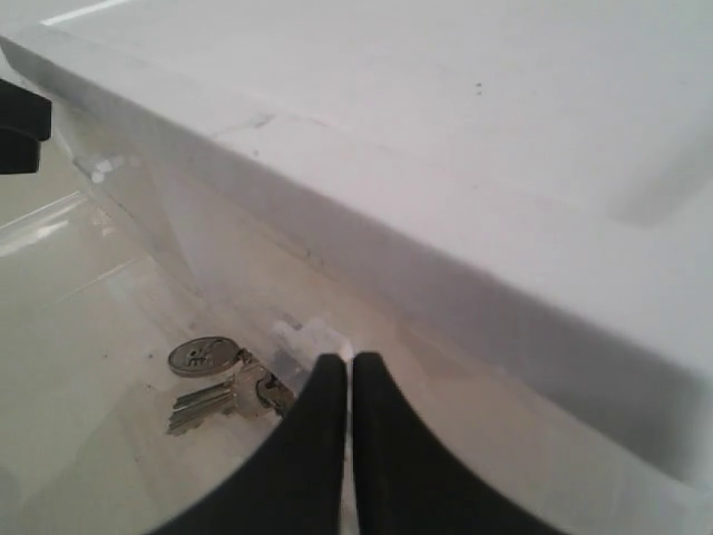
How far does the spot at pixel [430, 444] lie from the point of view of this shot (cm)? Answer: 8.1 cm.
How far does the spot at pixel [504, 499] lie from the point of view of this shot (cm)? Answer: 6.6 cm.
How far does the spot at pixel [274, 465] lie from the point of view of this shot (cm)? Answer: 7.4 cm.
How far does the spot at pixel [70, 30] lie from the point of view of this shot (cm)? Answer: 26.8 cm.
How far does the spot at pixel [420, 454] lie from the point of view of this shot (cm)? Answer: 7.8 cm.
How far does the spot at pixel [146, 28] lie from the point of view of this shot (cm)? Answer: 26.3 cm.
